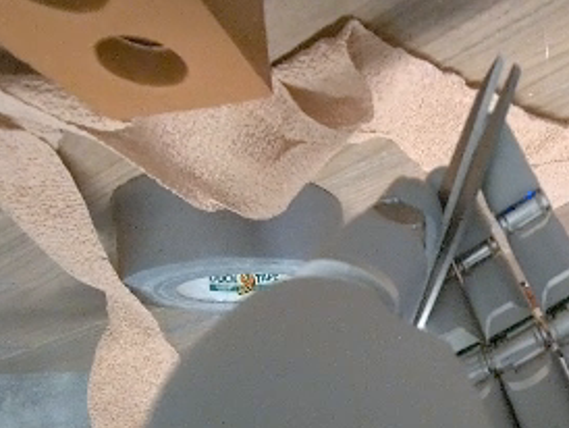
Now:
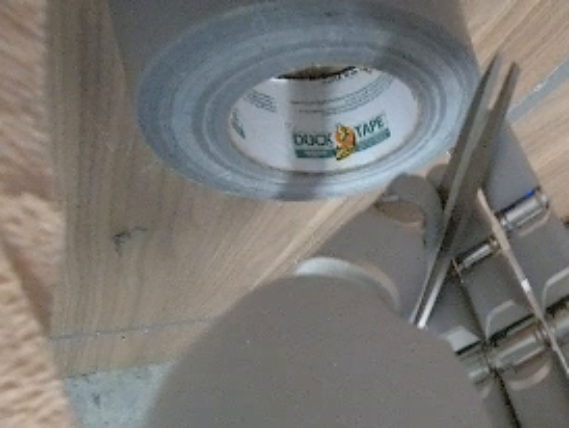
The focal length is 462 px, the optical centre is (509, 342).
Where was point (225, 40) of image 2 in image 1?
[209, 265]
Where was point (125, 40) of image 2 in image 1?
[135, 241]
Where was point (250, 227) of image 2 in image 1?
hidden
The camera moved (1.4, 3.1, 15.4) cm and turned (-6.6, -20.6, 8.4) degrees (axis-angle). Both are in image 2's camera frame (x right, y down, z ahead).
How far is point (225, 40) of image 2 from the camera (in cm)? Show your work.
Same point in image 1: (209, 265)
Lens distortion: small, but non-square pixels can throw off triangulation
Depth ≈ 14.0 cm
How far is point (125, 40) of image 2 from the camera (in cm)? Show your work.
Same point in image 1: (135, 241)
Lens distortion: small, but non-square pixels can throw off triangulation
Depth ≈ 15.1 cm
